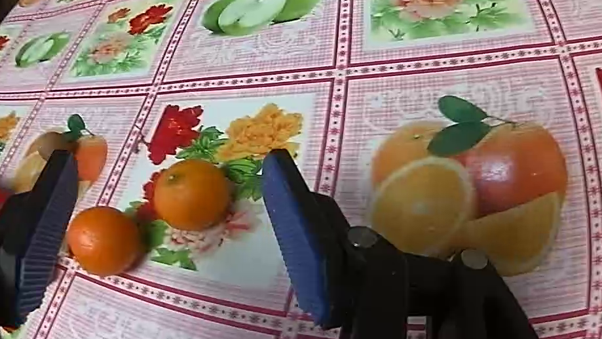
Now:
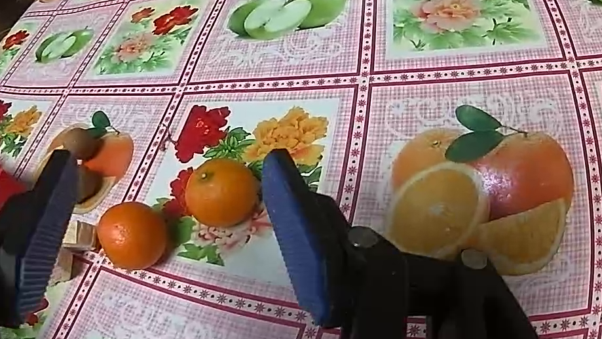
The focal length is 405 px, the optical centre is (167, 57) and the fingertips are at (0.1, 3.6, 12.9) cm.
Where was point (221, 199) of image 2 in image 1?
[190, 201]
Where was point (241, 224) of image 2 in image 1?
[214, 227]
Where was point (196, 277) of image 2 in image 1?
[169, 283]
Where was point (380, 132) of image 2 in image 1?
[358, 126]
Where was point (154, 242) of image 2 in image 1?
[126, 247]
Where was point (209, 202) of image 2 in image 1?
[178, 204]
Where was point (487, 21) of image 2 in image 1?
[469, 7]
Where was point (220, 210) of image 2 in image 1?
[189, 212]
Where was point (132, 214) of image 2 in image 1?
[103, 218]
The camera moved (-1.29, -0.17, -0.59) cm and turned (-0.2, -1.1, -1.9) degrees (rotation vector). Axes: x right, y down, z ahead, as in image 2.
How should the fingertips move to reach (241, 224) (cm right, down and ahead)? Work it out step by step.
Match in image 1: (214, 227)
Lens distortion: too large to triangulate
Depth ≈ 17.8 cm
Right of the camera ≈ 3.5 cm
Down from the camera ≈ 7.9 cm
Offset = (right, down, depth) - fingertips = (3.5, 7.9, 17.8) - (0.1, 3.6, 12.9) = (3.4, 4.3, 4.9) cm
Between the fingers? no
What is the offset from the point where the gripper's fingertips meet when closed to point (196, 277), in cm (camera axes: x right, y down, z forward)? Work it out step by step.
Match in image 1: (169, 283)
Lens distortion: too large to triangulate
Depth ≈ 16.8 cm
Right of the camera ≈ 1.4 cm
Down from the camera ≈ 10.2 cm
Offset = (right, down, depth) - fingertips = (1.4, 10.2, 16.8) - (0.1, 3.6, 12.9) = (1.3, 6.6, 3.9) cm
Between the fingers? no
